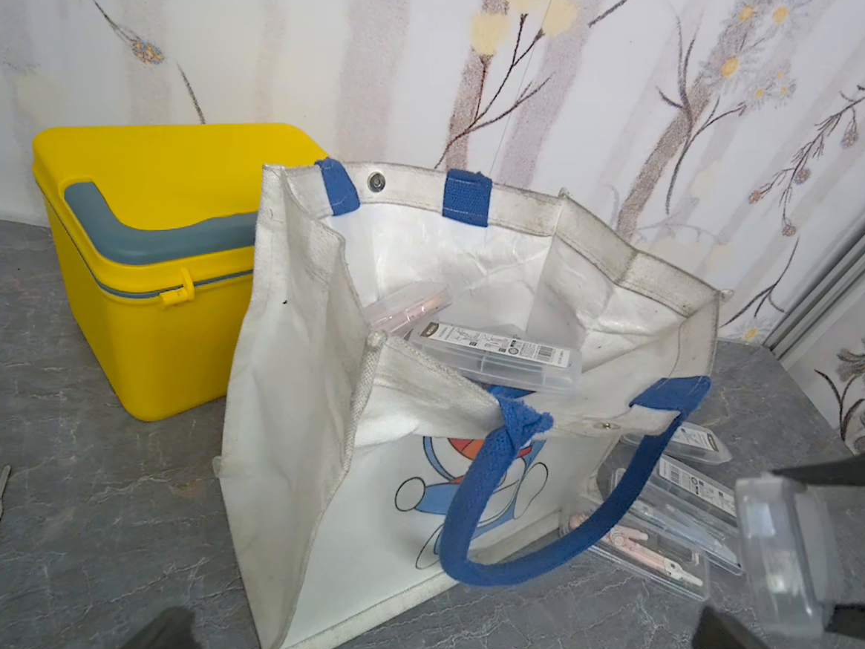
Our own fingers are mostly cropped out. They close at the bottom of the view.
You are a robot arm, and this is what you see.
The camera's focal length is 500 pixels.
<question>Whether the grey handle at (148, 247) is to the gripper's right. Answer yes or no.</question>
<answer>no</answer>
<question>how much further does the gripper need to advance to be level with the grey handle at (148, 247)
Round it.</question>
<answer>Looks like 23 cm.</answer>
